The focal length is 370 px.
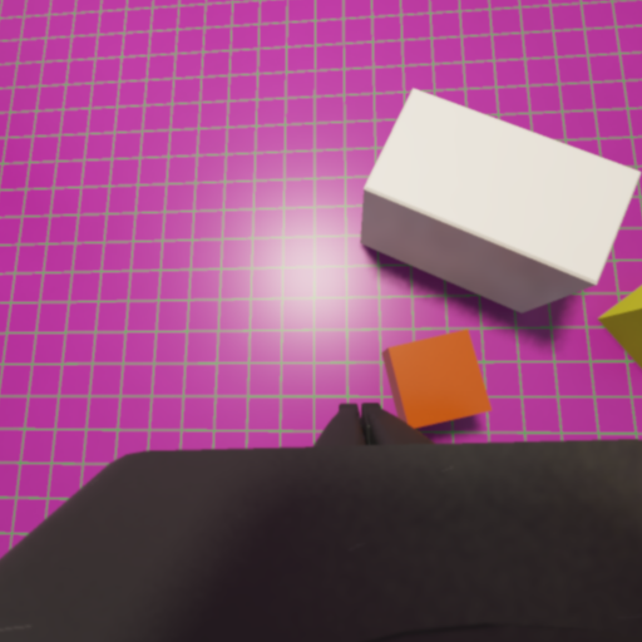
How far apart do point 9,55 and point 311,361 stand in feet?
0.761

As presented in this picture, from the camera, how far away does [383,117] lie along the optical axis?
17.7cm

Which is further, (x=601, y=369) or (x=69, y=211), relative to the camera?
(x=69, y=211)

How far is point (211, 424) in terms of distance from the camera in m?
0.162

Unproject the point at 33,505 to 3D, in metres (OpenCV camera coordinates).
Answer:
(-0.125, 0.080, 0.163)

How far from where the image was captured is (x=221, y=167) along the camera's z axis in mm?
180

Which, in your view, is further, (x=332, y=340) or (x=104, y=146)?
(x=104, y=146)

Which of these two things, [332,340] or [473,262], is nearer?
[473,262]

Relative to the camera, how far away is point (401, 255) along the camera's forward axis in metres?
0.158

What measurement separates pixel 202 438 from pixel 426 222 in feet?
0.415

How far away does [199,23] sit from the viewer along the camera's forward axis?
0.636 feet

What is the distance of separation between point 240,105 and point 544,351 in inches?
7.22

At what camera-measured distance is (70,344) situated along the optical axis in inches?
6.79

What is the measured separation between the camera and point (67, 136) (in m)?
0.190

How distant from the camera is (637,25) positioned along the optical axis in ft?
0.571

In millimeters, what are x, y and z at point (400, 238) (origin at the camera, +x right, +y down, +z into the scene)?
(31, -32, 143)
